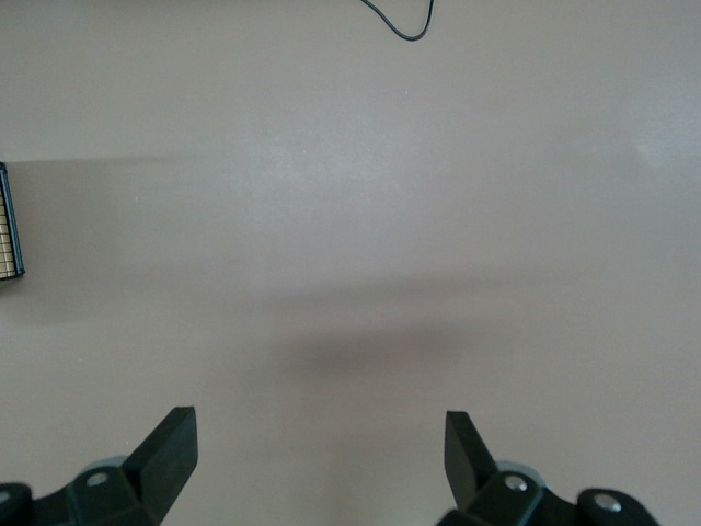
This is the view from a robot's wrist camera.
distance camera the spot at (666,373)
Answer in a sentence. The spot at (666,373) sits 62.5 centimeters from the camera.
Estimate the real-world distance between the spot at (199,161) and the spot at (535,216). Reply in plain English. Straight-line distance, the spot at (199,161) to the spot at (535,216): 47.4 centimeters.
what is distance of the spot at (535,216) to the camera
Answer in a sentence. In this image, the depth of the spot at (535,216) is roughly 59.8 centimeters.
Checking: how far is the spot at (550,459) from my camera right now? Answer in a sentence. Seen from the camera, the spot at (550,459) lies at a depth of 63.4 centimeters.
